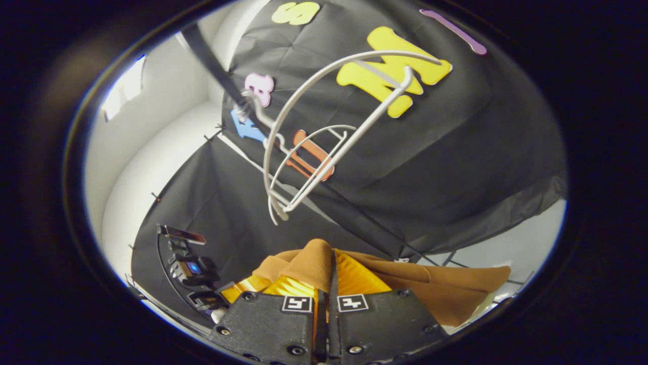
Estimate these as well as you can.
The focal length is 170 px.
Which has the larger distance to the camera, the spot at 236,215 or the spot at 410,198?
spot at 236,215
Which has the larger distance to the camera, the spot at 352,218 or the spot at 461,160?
spot at 352,218
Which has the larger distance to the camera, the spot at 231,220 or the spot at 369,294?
spot at 231,220
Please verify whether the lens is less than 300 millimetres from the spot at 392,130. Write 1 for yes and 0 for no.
0
